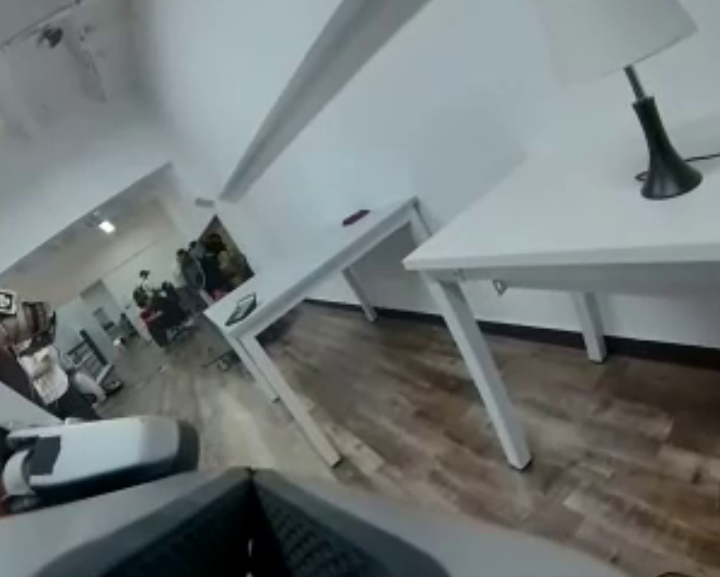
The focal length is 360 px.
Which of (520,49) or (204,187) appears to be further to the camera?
(204,187)

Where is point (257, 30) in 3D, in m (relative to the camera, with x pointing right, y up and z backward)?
(-0.388, 1.148, -1.368)

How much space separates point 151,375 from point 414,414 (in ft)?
13.115

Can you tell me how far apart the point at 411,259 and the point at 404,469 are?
85.3 centimetres

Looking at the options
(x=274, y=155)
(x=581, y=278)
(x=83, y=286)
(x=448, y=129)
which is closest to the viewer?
(x=581, y=278)

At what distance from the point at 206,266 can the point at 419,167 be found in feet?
10.762

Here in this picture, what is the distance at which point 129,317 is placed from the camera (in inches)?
157.64

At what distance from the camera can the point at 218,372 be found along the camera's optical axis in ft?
10.698

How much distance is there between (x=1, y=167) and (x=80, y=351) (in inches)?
100.83

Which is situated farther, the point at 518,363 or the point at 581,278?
the point at 518,363

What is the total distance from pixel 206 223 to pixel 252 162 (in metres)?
1.768

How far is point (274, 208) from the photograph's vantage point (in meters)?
2.907

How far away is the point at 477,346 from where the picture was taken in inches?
36.69

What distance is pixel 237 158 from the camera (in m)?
2.428

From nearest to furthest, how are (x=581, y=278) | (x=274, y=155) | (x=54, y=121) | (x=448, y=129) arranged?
(x=581, y=278) < (x=448, y=129) < (x=274, y=155) < (x=54, y=121)

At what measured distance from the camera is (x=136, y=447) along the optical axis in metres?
0.117

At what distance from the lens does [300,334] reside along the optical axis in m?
3.084

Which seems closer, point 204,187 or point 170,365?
point 204,187

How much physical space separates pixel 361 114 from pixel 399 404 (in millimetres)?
1289

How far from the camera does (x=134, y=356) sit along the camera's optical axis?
413.6 cm

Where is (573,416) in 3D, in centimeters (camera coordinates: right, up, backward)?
(70.2, -39.7, -113.0)

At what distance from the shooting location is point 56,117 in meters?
2.672

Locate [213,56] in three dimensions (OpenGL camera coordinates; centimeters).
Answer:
(-76.3, 135.1, -176.3)
